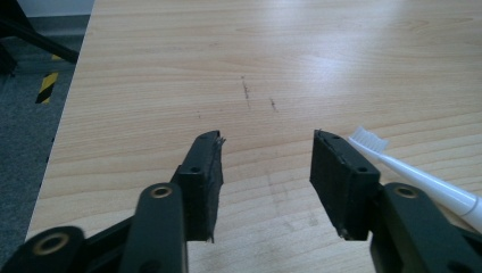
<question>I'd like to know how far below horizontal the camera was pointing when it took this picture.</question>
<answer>About 53 degrees.</answer>
